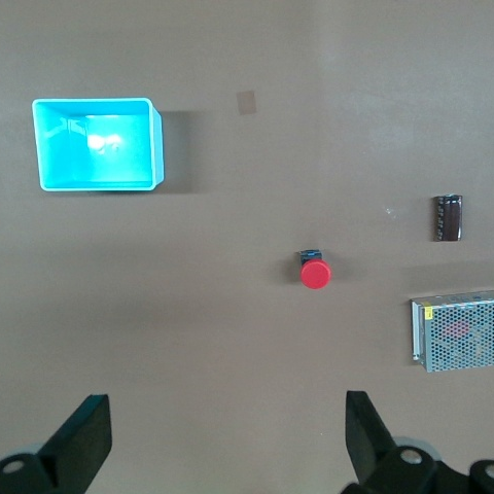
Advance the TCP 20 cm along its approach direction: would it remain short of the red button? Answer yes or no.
yes
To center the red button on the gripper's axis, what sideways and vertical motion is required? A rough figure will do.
9 cm to the right; 1 cm up
